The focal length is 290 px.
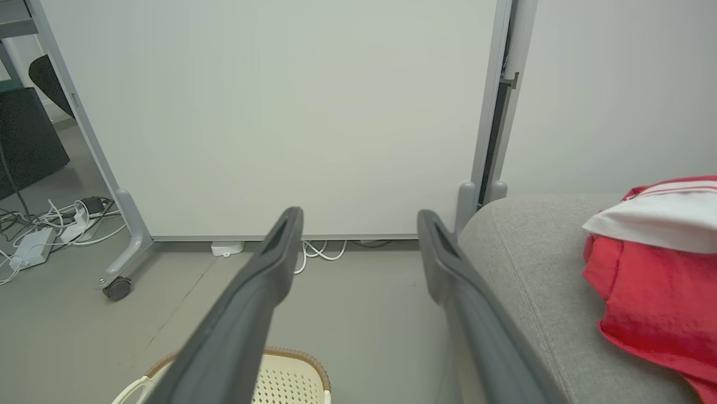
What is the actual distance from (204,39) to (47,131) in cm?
173.5

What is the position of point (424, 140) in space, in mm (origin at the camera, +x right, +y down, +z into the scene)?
(158, -147, 689)

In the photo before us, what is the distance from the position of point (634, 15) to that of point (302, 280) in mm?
944

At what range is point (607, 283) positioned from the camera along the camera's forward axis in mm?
234

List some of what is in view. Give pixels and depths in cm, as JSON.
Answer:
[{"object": "seat", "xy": [519, 269], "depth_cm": 33.8}]

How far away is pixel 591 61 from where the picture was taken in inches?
22.42

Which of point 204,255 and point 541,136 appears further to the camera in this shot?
point 204,255

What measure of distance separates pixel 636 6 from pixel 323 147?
2.270ft

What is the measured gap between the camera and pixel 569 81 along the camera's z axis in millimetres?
596

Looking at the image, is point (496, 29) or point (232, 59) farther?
point (232, 59)

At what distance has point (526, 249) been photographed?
35.5cm

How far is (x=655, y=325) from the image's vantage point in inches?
7.91

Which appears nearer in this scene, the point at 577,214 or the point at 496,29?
the point at 577,214

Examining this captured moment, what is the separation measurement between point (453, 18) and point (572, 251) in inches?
19.01

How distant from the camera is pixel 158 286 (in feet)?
2.66

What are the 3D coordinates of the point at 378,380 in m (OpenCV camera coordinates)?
(0.038, 0.351, 0.562)

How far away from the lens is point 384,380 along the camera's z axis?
1.842 ft

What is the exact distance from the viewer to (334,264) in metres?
0.85
